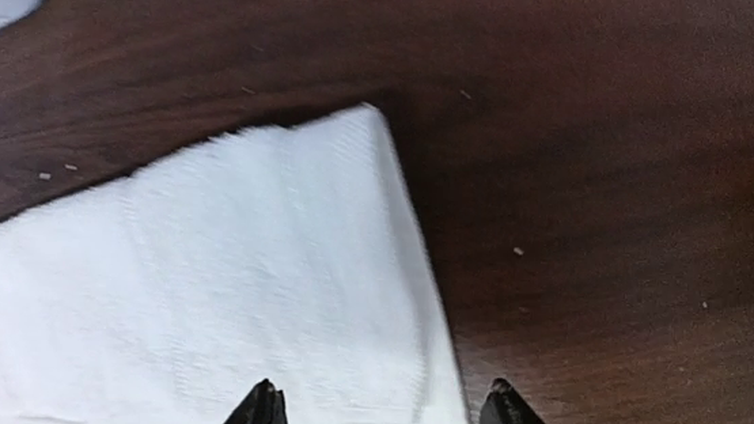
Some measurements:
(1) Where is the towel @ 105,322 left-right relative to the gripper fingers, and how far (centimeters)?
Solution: left 12.1
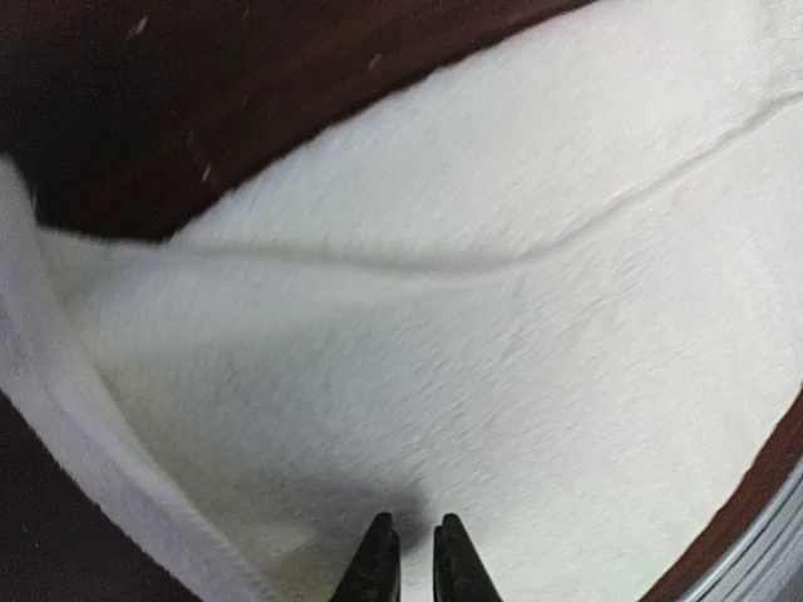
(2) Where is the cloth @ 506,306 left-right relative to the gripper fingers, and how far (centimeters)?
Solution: right 2.2
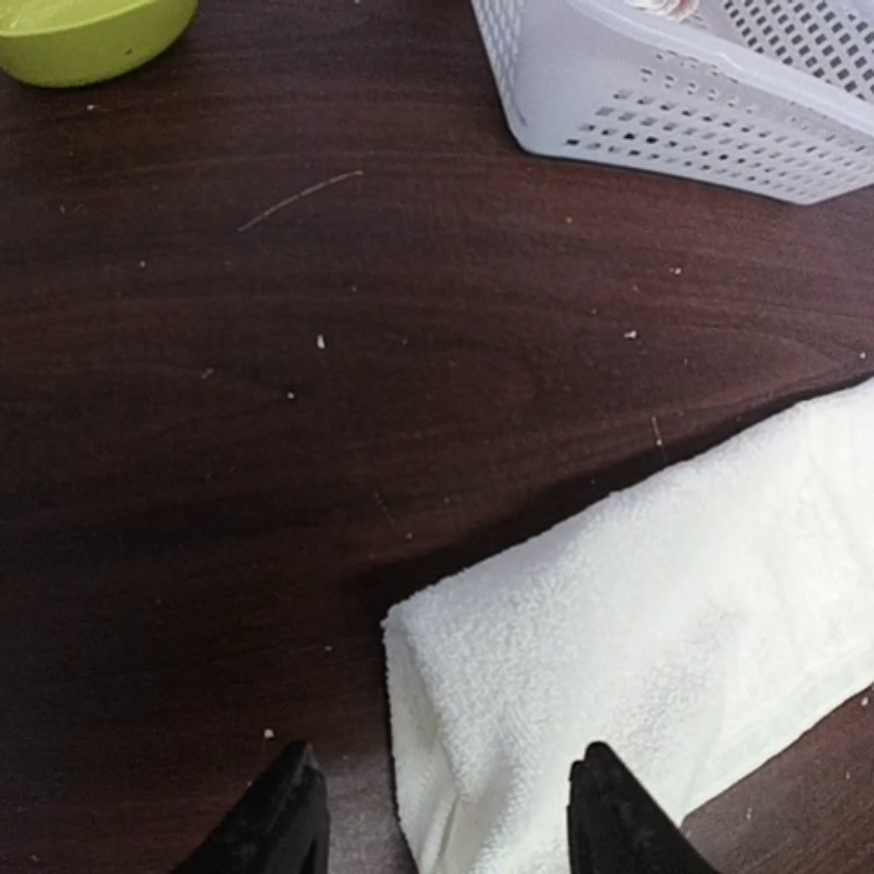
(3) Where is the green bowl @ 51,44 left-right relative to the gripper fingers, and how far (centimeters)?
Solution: left 14.3
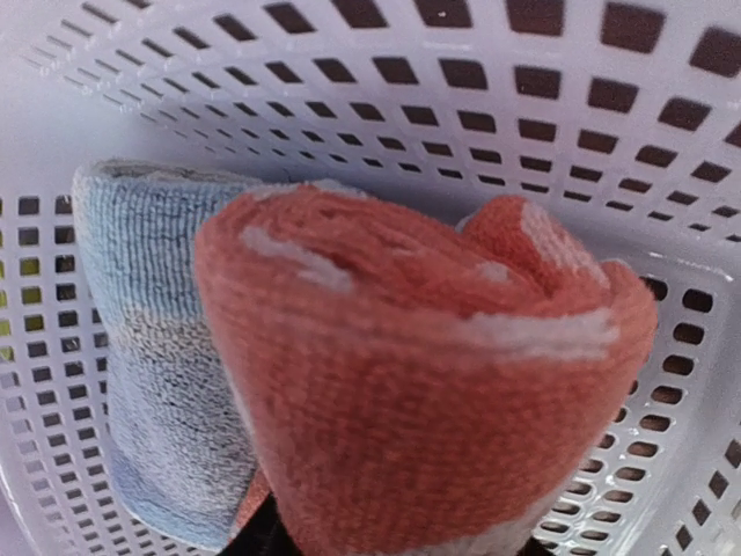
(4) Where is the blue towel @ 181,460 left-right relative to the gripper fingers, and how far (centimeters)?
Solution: left 6.0
